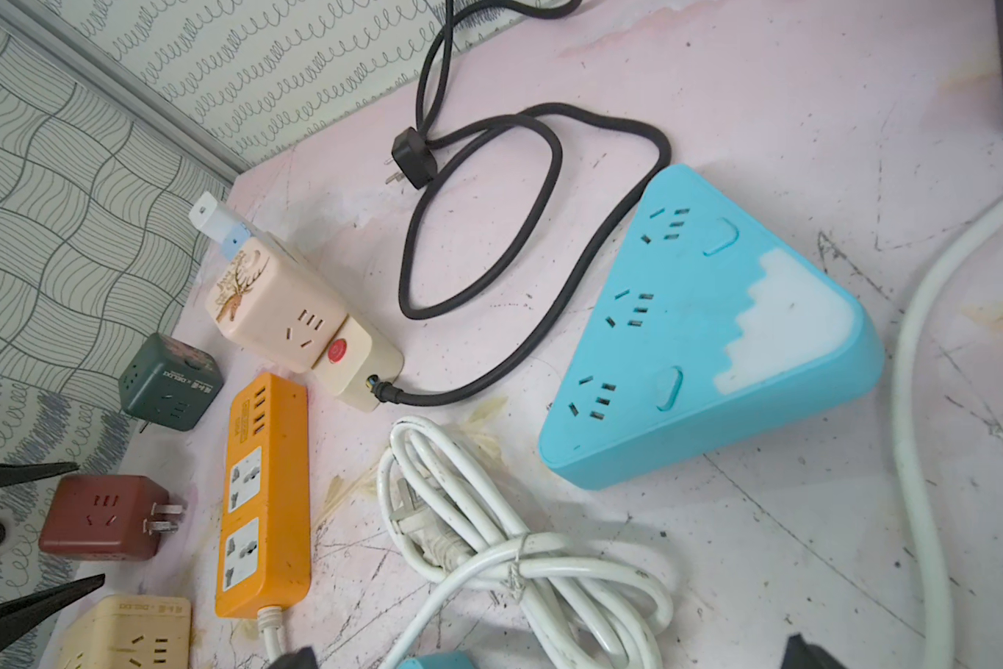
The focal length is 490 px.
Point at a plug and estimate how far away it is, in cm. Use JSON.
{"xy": [414, 157], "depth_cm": 38.5}
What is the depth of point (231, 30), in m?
0.525
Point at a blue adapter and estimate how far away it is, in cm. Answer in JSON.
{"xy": [728, 341], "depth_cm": 18.6}
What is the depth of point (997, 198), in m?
0.197
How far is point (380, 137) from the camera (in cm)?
49.7
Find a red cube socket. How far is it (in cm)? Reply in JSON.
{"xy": [111, 516], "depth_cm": 41.6}
